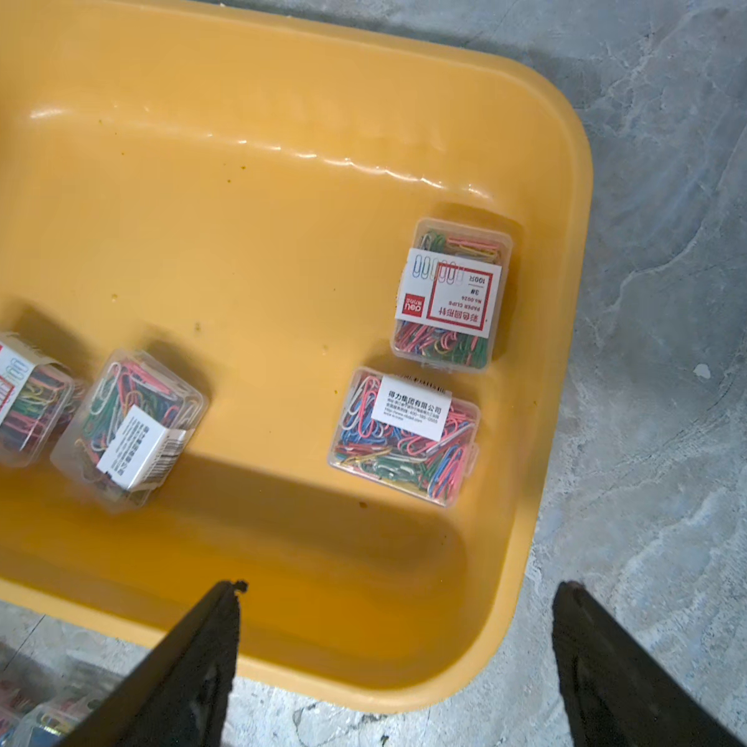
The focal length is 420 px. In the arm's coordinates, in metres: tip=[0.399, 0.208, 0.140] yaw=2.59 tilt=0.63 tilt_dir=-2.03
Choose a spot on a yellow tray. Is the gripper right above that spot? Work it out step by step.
Yellow tray: at (182, 162)
Going straight down, the gripper lands at: (408, 513)
Offset right in the image ≈ -0.138 m
Offset up in the image ≈ 0.192 m
Image right, in the arm's axes = (cos(yaw), sin(yaw)) = (cos(2.59), sin(2.59)) = (-0.852, 0.524)
Image up, in the arm's axes = (-sin(yaw), cos(yaw)) = (-0.524, -0.852)
Move = offset right × image right + offset up × image up = -0.138 × (-0.852, 0.524) + 0.192 × (-0.524, -0.852) = (0.017, -0.236) m
Target = tip + move = (0.399, 0.208) + (0.017, -0.236) = (0.416, -0.028) m
Length of the move = √(0.017² + (-0.236)²) = 0.237 m
Lined up (within 0.02 m)? 0.237 ≥ 0.02, so no
